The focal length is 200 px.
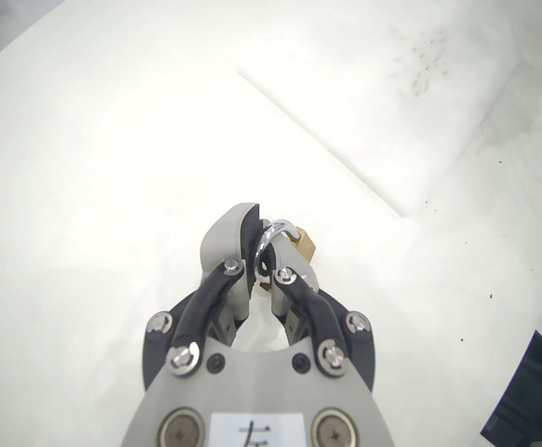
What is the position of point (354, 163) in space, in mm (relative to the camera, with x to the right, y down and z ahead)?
(78, -52, 170)

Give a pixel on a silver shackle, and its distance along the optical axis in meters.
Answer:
(271, 237), 0.109 meters

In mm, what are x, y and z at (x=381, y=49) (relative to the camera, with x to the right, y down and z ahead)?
(118, -175, 190)

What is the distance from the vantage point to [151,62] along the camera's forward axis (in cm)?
17.6

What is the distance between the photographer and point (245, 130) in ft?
0.56

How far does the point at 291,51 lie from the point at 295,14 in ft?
0.17

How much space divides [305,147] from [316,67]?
8.4 cm

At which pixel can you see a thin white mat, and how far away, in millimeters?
(381,127), 177 millimeters

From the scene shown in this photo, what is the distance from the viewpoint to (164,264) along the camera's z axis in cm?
14.9

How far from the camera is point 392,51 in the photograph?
19.1cm

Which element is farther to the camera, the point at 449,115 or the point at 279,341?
the point at 449,115

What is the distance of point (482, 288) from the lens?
16.5 cm

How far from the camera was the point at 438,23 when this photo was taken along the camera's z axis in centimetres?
20.4

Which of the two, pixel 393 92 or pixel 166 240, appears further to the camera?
pixel 393 92

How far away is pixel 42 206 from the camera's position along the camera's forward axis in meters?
0.15

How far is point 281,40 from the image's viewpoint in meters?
0.19

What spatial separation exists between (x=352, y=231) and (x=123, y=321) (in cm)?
18.5

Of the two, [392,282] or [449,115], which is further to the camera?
[449,115]

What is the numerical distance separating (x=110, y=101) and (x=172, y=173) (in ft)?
0.30
